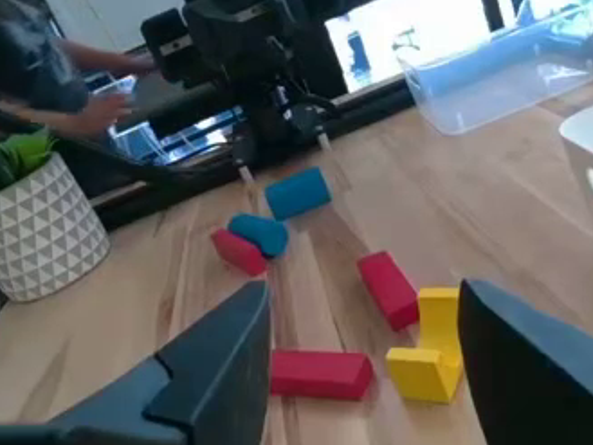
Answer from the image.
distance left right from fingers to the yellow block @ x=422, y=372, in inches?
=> Right 1.8 inches.
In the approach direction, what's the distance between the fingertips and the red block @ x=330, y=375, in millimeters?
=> 187 millimeters.
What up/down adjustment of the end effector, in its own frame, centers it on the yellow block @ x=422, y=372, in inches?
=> Down 5.2 inches.
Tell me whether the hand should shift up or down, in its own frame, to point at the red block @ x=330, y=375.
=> Down.
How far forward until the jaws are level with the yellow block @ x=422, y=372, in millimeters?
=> 158 millimeters.
